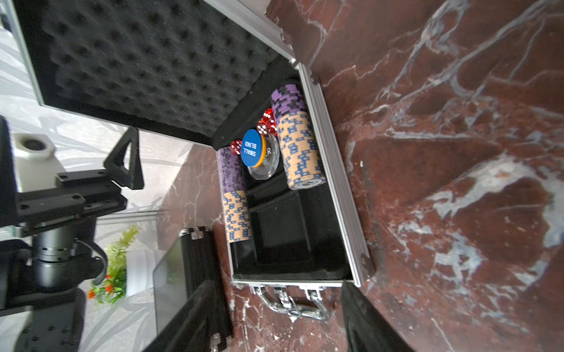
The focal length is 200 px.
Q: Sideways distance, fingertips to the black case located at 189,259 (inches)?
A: left: 6.4
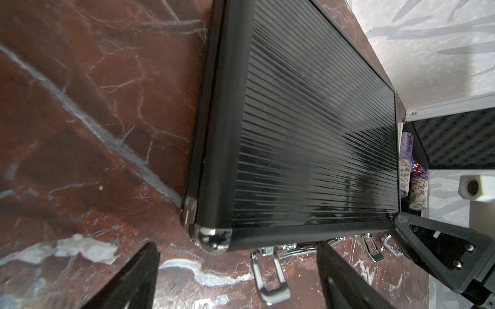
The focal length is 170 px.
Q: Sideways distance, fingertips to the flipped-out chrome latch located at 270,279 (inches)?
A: right: 1.1
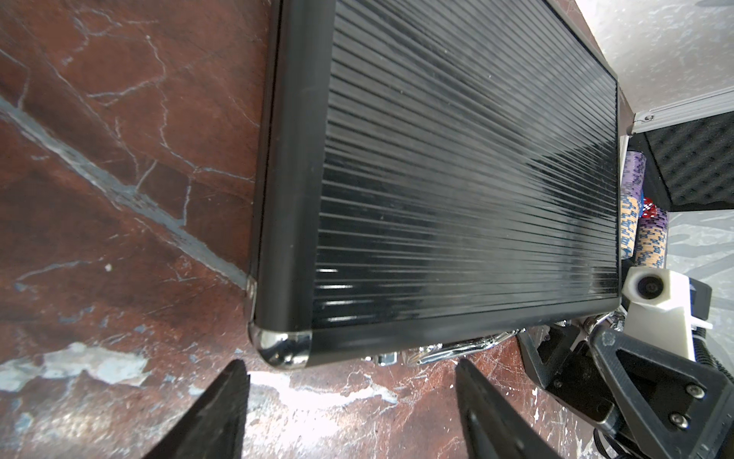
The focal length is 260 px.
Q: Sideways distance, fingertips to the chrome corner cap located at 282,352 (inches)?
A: left: 1.0
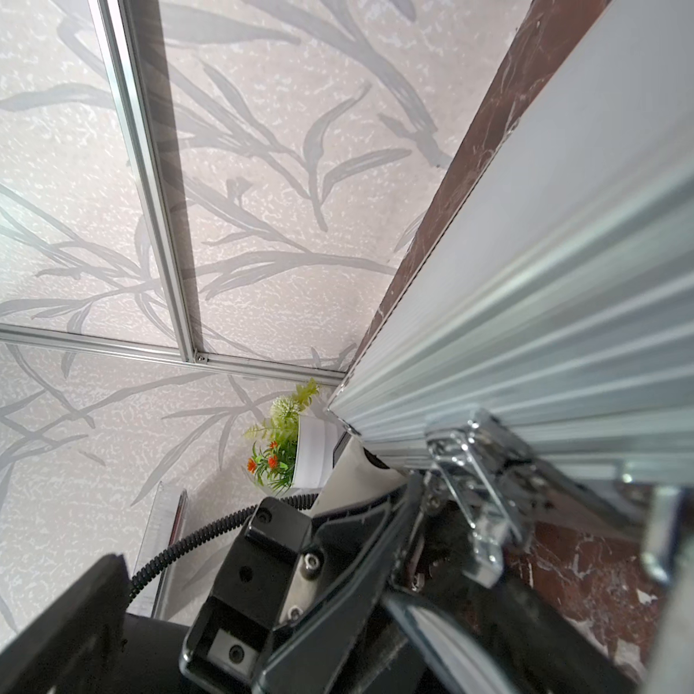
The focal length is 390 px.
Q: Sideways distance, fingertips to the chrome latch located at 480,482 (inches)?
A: right: 1.7
